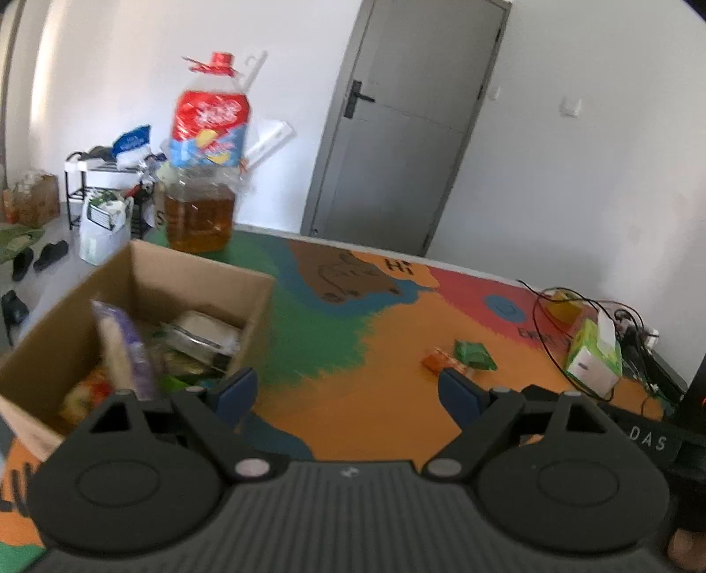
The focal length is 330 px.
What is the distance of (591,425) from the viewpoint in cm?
7.1

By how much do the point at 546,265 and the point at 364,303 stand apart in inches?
40.69

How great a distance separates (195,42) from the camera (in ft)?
4.237

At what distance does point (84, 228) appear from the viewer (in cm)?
134.2

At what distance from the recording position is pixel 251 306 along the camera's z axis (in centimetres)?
29.2

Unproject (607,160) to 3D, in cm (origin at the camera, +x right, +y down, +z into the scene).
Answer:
(92.5, -48.1, 82.9)

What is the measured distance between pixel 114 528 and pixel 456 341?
0.420m

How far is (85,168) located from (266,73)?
123.4 centimetres

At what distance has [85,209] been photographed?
1.320m

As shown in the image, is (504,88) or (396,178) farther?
(396,178)

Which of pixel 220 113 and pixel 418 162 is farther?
pixel 418 162

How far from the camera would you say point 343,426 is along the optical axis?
292mm

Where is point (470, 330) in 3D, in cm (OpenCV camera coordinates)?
(18.9, 5.6, 48.8)

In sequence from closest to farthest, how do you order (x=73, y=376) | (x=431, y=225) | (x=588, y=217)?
(x=73, y=376) < (x=588, y=217) < (x=431, y=225)

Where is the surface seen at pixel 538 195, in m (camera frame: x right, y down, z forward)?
(0.823, -0.433, 1.214)

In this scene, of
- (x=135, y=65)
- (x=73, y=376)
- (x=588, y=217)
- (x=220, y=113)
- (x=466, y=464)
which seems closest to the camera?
(x=466, y=464)

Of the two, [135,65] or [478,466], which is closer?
[478,466]

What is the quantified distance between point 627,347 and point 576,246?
1.697 ft

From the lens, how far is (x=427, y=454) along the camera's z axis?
0.284 m

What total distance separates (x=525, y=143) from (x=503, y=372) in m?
1.368

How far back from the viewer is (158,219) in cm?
155.6

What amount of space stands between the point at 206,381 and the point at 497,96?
202.2 centimetres

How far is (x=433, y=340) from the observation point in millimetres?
441
